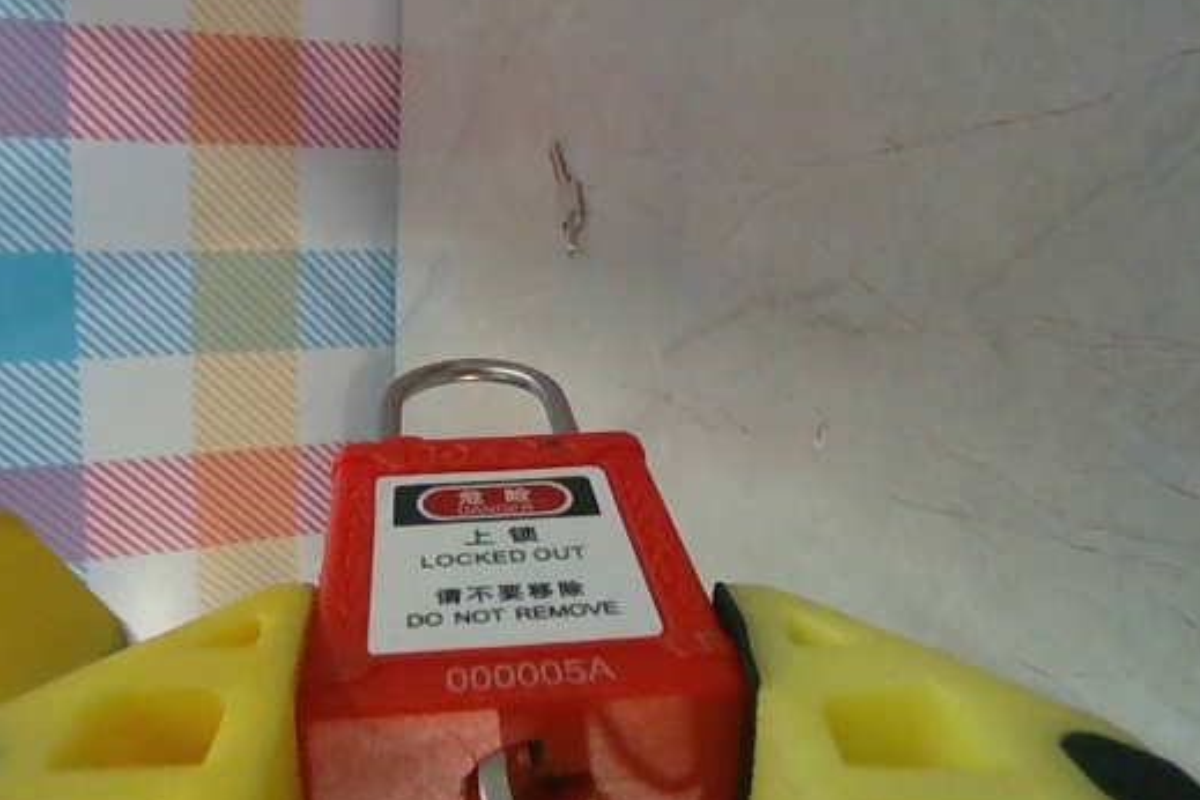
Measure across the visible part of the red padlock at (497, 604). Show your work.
Physical size ≈ 3.7 cm
Edges: (317, 604), (708, 604)
Size in pixels = 708 − 317 = 391 px
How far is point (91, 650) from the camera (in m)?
0.165
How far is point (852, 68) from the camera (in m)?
0.268
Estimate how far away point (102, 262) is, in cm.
71.5
